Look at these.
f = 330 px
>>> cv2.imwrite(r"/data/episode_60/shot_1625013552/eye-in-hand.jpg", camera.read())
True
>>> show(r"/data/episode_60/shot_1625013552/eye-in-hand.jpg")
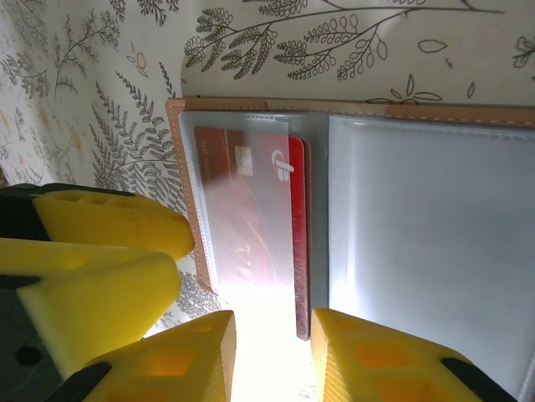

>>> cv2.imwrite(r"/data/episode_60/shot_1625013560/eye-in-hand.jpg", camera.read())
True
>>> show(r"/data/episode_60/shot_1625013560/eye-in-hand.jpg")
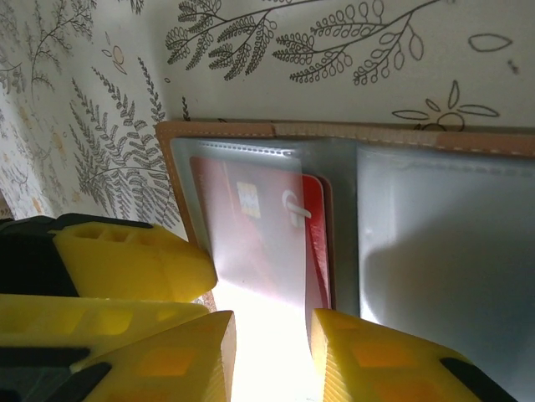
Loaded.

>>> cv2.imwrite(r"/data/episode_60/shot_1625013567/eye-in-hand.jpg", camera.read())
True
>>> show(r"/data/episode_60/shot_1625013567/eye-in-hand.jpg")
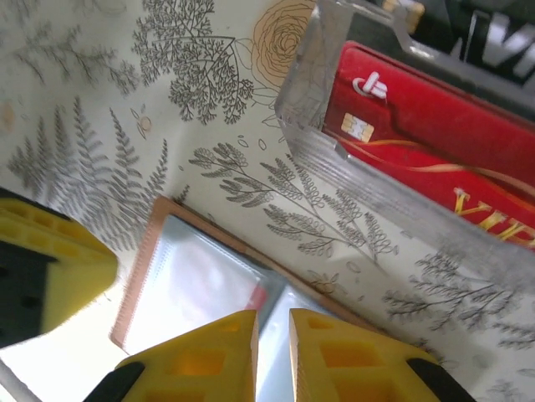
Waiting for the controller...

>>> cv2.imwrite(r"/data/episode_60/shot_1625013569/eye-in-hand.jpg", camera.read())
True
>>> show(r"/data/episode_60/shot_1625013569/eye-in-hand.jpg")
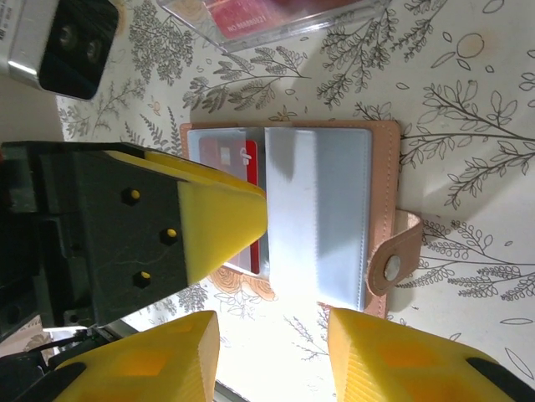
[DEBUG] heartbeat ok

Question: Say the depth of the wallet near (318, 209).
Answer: Depth: 17.2 cm.

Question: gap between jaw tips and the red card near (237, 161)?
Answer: About 12.7 cm from the red card near (237, 161).

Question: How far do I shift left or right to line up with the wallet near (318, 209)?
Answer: 2.5 cm to the right, roughly.

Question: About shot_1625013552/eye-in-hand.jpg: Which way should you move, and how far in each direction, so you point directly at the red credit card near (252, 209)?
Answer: 0.8 cm to the left and 1.4 cm up.

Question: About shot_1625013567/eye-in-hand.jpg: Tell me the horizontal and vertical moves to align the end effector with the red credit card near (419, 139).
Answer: I'd say 4.4 cm to the right and 4.7 cm up.

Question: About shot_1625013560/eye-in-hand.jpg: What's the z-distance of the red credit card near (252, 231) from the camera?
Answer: Its depth is about 11.5 cm.

